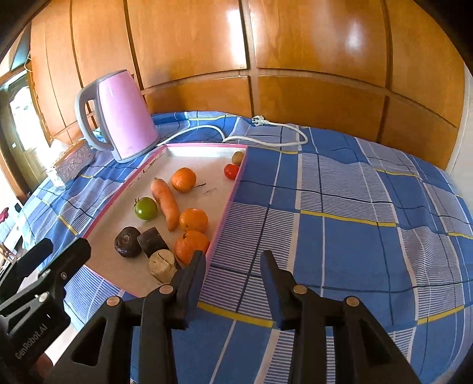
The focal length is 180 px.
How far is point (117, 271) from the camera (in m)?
0.189
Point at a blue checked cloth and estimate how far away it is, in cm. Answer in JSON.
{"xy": [362, 219], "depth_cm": 21.4}
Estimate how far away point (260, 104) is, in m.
0.446
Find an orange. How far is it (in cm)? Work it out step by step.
Position in the image: (194, 219)
Opposite edges: (179, 218), (208, 221)
Apparent size = sqrt((208 - 179)**2 + (221 - 218)**2) = 29 px
True size ~ 3.4 cm
Depth = focal length * true size / apparent size = 180 * 3.4 / 29 = 21.1 cm
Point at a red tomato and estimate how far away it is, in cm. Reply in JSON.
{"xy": [230, 169], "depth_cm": 29.0}
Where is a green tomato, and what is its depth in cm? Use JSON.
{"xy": [145, 206], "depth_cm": 23.3}
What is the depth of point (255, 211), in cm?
24.8
